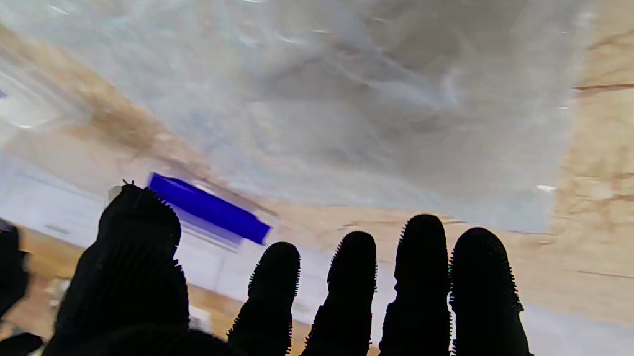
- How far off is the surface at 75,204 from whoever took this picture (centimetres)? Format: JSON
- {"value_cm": 85.2}
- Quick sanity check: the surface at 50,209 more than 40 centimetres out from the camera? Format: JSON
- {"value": true}
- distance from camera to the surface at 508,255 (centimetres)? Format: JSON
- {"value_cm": 30.7}
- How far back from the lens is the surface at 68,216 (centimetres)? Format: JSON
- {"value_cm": 84.3}
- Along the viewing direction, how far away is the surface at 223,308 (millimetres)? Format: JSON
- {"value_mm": 622}
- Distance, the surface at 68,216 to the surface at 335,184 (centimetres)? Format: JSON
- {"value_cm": 84.4}
